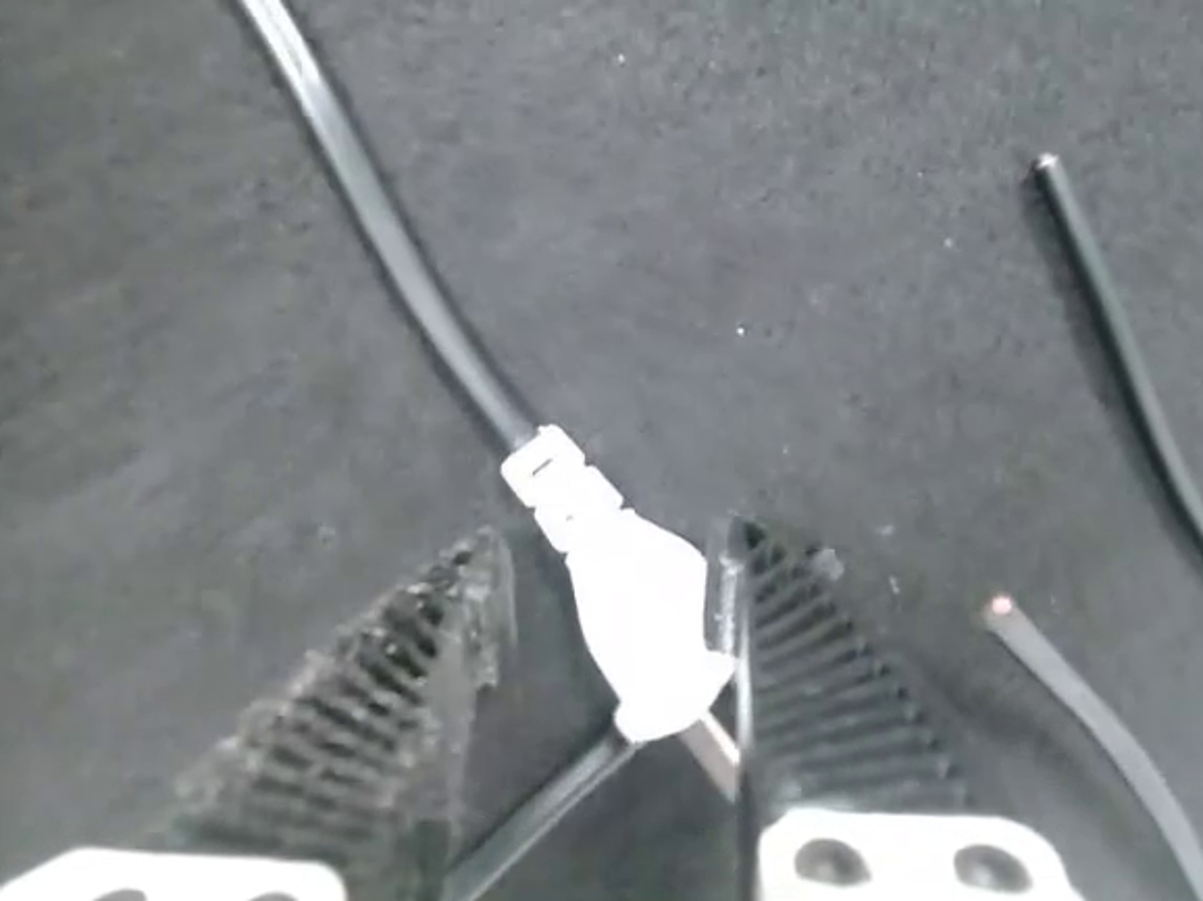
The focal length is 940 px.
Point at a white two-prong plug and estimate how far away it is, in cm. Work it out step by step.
Location: (635, 616)
Edge pixels: (567, 435), (695, 720)
Size in the image = sqrt((695 - 567)**2 + (720 - 435)**2) = 312 px
True size ~ 4.1 cm
Distance = focal length * true size / size in the image = 940 * 4.1 / 312 = 12.4 cm
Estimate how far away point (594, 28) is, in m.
0.117
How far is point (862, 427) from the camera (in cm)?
13.1
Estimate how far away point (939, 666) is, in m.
0.138
